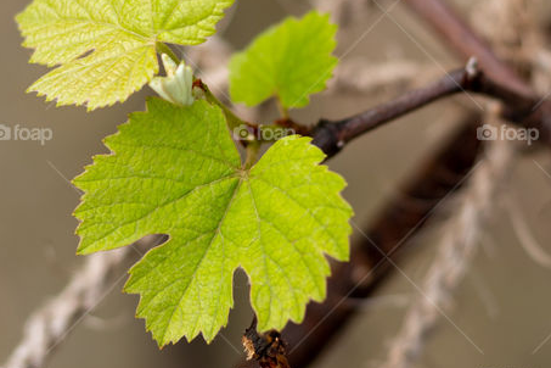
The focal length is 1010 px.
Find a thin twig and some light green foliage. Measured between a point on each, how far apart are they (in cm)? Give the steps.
Thin twig: pixel (419, 100), depth ≈ 19.2 cm
Light green foliage: pixel (213, 219), depth ≈ 18.0 cm
Offset across the image ≈ 4.4 cm
Depth offset = 19.2 - 18.0 = 1.2 cm
Total distance = √(offset across the image² + depth offset²) = √(4.4² + 1.2²) = 4.6 cm
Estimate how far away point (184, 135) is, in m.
0.181
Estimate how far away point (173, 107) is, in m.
0.181
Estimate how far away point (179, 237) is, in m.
0.179
